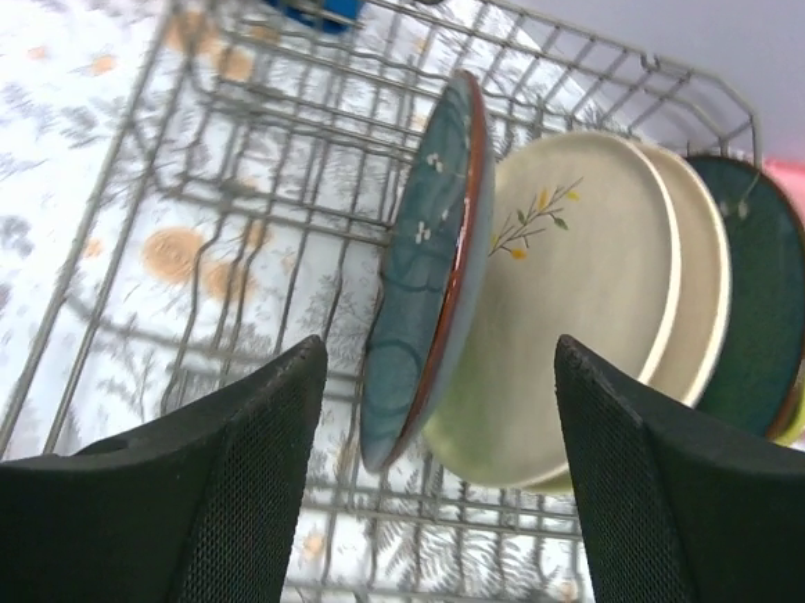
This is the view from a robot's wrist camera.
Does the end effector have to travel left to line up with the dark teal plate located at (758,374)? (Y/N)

N

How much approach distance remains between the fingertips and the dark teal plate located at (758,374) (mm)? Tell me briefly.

Around 45 mm to go.

